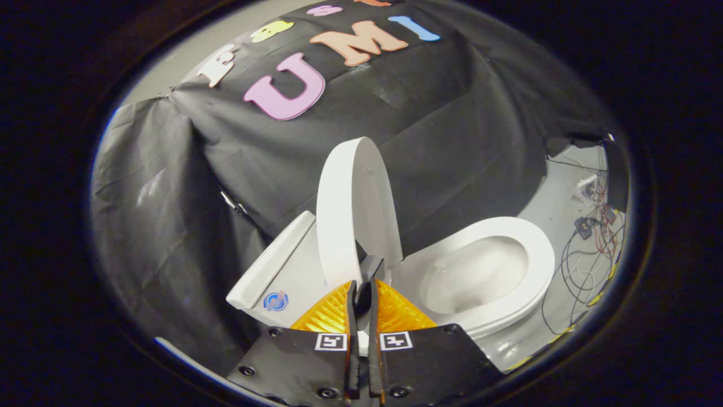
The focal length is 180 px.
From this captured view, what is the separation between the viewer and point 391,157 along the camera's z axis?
2.085 feet

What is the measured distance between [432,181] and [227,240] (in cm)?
81.2

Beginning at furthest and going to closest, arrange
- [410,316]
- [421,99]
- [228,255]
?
[421,99] → [228,255] → [410,316]

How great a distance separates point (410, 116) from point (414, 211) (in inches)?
16.62

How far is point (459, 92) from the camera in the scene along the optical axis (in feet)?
1.828

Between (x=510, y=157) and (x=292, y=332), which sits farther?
(x=510, y=157)

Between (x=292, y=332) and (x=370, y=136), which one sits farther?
(x=370, y=136)

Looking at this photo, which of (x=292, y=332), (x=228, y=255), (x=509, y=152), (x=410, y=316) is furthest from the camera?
(x=509, y=152)

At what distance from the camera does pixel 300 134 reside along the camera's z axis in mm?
578

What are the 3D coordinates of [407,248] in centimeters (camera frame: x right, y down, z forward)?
(17.7, 18.6, 77.3)

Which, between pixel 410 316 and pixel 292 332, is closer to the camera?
pixel 292 332

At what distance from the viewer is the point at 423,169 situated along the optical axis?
0.659 m

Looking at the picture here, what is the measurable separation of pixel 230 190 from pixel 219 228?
0.659 feet

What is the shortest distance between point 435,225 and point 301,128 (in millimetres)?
687

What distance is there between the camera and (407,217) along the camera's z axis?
28.41 inches

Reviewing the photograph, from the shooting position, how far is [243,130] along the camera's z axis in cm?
53.7

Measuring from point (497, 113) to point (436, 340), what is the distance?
1.007m

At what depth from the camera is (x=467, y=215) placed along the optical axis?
0.752 meters

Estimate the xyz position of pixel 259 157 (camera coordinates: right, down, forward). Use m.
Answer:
(-0.402, -0.231, 0.587)

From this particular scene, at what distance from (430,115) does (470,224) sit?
1.883ft

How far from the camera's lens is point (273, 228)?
0.687m

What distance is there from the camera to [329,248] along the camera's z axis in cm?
13.9

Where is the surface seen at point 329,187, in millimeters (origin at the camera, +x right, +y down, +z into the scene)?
(-30, -22, 148)
